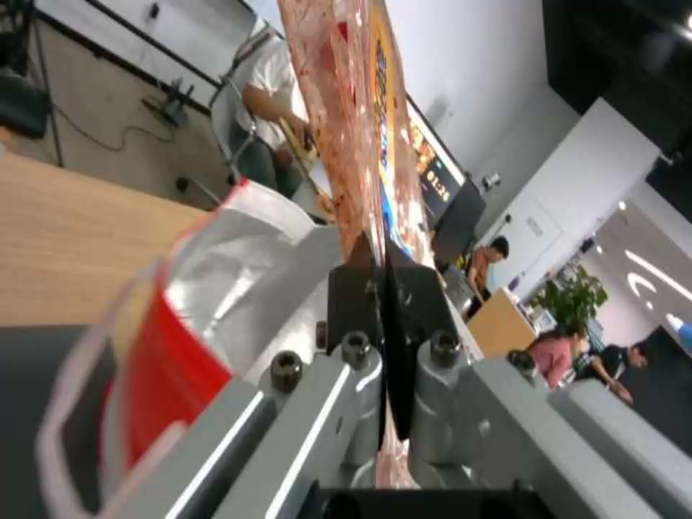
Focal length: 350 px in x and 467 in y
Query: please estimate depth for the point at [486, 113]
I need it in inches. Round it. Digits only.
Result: 197
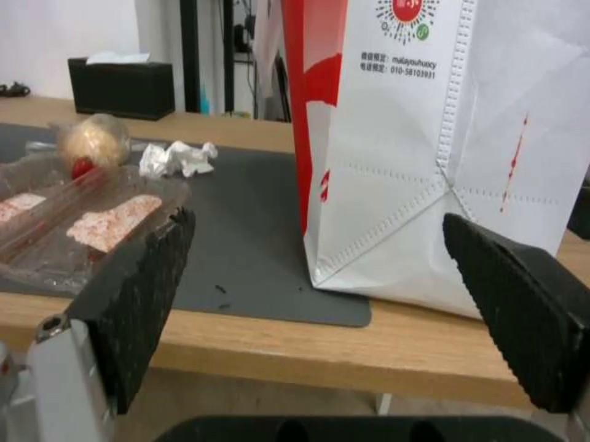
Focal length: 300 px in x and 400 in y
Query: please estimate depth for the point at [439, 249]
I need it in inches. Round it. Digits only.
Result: 10
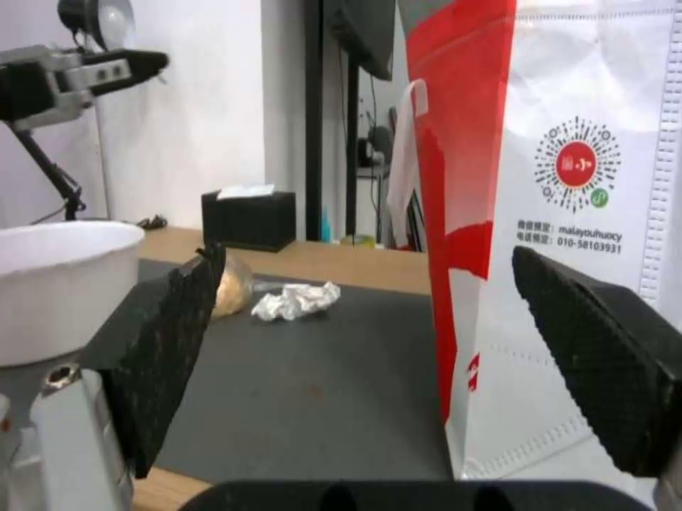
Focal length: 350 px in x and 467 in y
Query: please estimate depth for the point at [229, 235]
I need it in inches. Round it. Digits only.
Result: 34
